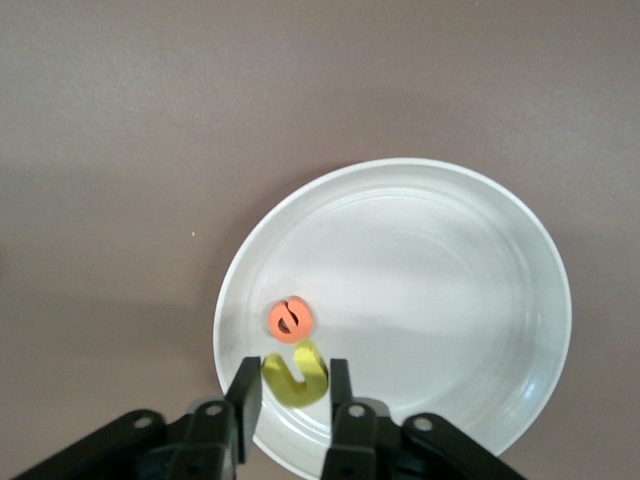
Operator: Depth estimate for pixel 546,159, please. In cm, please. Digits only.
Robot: 22.2
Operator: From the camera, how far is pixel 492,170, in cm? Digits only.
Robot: 22.2
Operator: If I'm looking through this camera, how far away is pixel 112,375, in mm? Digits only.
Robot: 235
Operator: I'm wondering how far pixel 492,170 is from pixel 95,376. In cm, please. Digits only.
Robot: 26.7
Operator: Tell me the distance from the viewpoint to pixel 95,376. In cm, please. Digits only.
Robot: 23.5
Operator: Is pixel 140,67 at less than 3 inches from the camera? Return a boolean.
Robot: False
